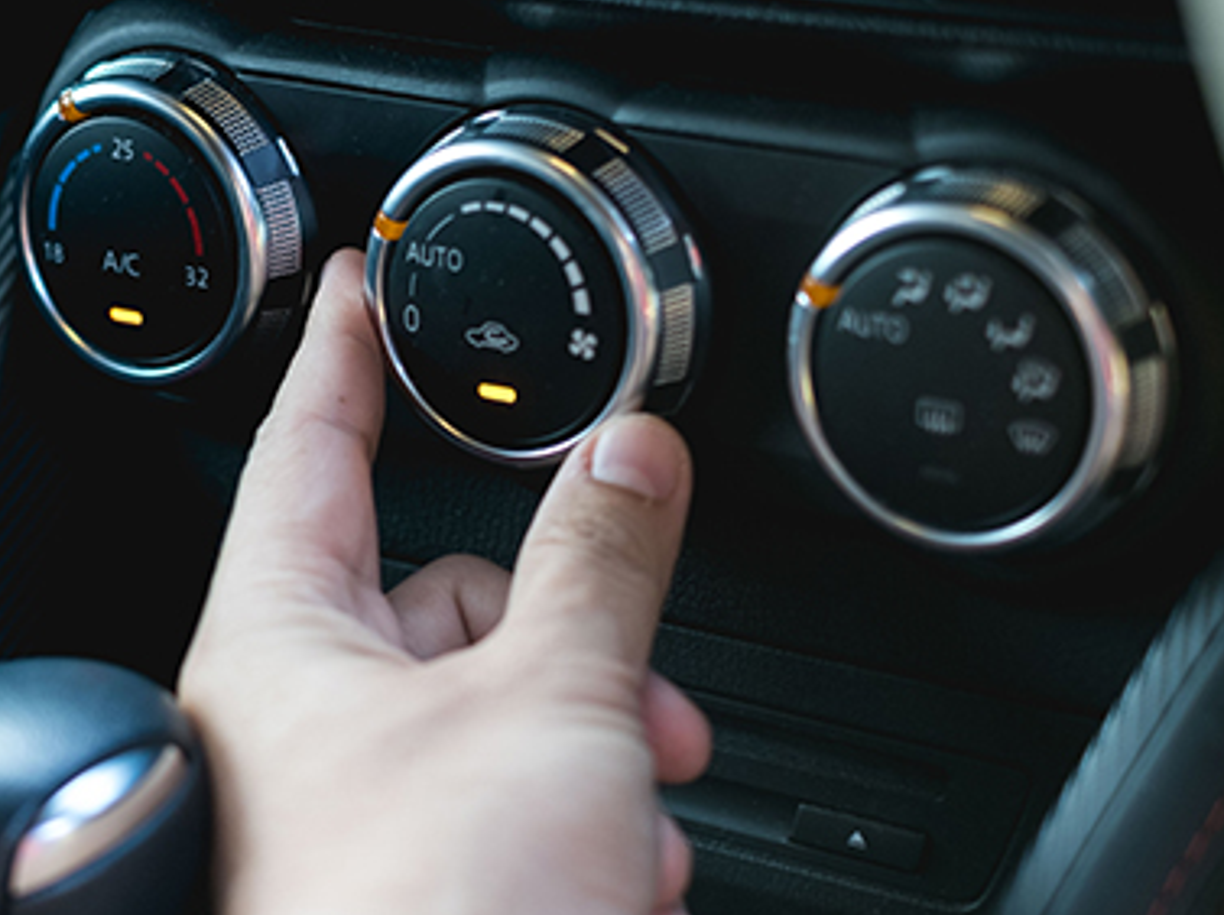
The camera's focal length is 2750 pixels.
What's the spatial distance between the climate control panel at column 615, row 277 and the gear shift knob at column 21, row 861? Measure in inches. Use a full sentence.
Measured point to point, the climate control panel at column 615, row 277 and the gear shift knob at column 21, row 861 are 4.9 inches apart.

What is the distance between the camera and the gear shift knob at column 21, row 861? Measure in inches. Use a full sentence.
From where the picture was taken, the gear shift knob at column 21, row 861 is about 14.9 inches away.

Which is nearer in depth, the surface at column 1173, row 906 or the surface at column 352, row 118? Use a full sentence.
Of the surface at column 1173, row 906 and the surface at column 352, row 118, the shallower in depth is the surface at column 1173, row 906.

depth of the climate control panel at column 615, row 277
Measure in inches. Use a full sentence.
The depth of the climate control panel at column 615, row 277 is 16.1 inches.

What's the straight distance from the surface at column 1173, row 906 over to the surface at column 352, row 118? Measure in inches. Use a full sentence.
As the crow flies, the surface at column 1173, row 906 to the surface at column 352, row 118 is 6.8 inches.

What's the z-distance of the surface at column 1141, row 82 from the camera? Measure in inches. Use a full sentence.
Measured from the camera, the surface at column 1141, row 82 is 15.1 inches away.

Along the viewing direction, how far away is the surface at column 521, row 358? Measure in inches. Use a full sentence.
The z-distance from the camera to the surface at column 521, row 358 is 16.6 inches.

